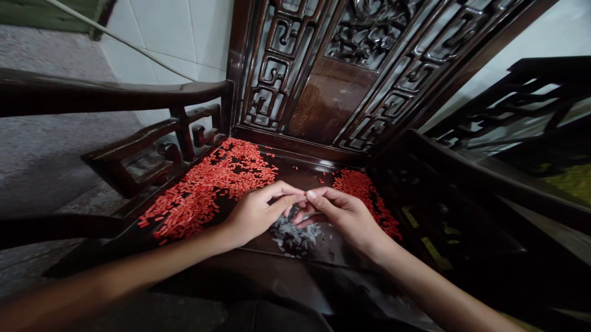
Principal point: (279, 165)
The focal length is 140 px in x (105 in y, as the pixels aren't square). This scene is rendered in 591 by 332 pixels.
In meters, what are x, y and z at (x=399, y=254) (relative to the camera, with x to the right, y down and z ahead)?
(0.139, 0.137, 0.167)

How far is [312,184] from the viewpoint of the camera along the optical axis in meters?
0.432

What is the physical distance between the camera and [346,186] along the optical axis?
0.460 meters

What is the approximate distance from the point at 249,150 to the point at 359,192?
39.9 centimetres

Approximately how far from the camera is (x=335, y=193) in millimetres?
229

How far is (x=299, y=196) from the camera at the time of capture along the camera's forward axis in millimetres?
219

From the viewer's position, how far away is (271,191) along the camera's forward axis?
205mm

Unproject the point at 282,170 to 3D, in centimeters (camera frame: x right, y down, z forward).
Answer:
(0.9, 2.2, 45.4)

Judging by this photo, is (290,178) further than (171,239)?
Yes

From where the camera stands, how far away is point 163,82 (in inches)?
19.26

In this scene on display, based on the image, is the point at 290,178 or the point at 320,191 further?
the point at 290,178

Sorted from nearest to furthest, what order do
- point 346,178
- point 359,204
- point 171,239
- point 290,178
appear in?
point 359,204, point 171,239, point 290,178, point 346,178

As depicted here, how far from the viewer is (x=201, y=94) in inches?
10.56

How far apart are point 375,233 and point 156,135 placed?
355mm

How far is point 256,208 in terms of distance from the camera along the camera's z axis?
0.646ft

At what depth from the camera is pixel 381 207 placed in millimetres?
412

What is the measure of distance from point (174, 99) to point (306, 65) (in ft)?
1.105

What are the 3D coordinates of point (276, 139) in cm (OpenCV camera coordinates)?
(-1.2, -12.7, 52.5)

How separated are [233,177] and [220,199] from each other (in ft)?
0.285

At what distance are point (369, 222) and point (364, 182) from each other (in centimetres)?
34.8

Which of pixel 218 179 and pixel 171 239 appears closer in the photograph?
pixel 171 239

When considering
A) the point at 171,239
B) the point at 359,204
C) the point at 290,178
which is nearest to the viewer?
the point at 359,204

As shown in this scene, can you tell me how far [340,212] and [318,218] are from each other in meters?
0.065
